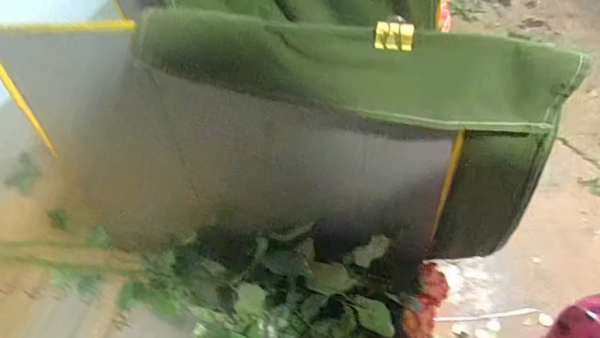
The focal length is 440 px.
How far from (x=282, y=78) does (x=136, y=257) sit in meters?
0.43

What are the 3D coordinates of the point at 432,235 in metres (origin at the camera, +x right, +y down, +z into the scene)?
(0.181, 0.090, 0.595)

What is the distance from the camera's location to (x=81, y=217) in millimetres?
760

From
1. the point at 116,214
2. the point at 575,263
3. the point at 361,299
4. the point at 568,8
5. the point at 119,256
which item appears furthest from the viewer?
the point at 568,8

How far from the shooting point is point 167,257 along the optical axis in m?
0.68

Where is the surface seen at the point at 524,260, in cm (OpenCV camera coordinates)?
(74.0, 30.0, 144.1)

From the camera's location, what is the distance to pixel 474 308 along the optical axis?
138.9 cm

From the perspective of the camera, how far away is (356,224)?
61.3 cm

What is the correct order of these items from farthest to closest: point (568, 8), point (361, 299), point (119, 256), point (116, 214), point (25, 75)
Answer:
point (568, 8) → point (119, 256) → point (116, 214) → point (361, 299) → point (25, 75)

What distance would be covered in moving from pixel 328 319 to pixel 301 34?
0.38 m

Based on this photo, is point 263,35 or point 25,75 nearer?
point 263,35

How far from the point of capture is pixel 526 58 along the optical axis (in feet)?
1.24

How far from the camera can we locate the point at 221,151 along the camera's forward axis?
54.9cm

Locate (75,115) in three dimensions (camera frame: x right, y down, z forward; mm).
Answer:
(-265, -64, 519)

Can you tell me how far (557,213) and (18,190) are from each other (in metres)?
1.57

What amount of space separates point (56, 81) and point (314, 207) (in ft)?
1.14

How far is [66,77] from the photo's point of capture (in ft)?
1.57

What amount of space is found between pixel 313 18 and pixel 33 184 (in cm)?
60.9

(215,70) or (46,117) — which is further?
(46,117)

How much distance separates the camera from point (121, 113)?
514mm

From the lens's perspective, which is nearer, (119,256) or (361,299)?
(361,299)

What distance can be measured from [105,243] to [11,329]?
167 millimetres

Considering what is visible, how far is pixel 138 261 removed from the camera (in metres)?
0.69
